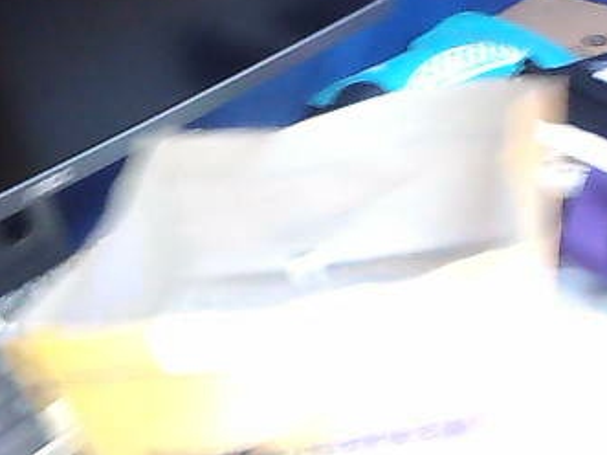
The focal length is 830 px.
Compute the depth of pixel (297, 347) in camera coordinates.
about 23.8 cm
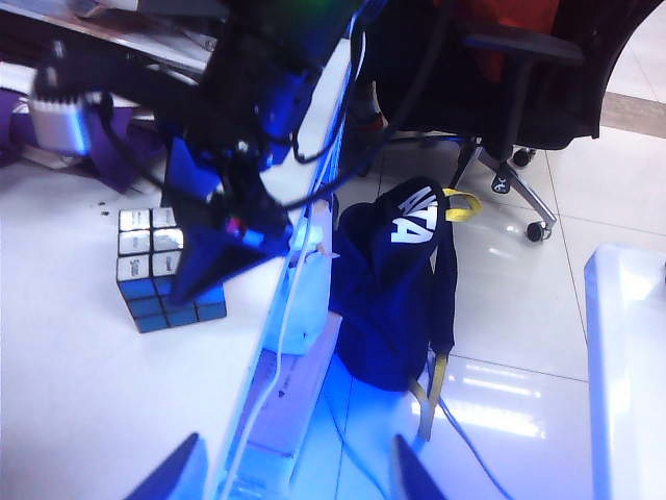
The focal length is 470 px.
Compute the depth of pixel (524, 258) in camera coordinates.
about 139.2 cm
